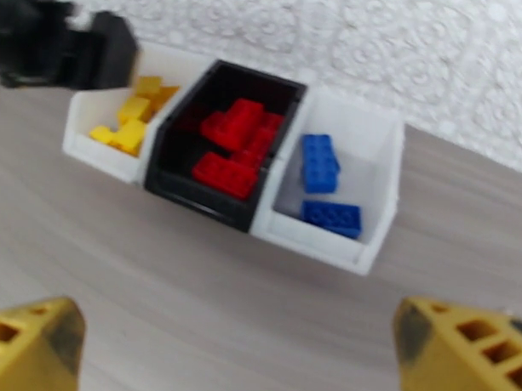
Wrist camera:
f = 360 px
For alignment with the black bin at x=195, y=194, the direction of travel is left.
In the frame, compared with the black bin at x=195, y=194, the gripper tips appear lower.
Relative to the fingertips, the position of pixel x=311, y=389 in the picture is lower.
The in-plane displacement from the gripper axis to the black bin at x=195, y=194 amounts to 1.9 inches left and 4.5 inches down.
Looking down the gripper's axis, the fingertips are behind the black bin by 9.0 inches.
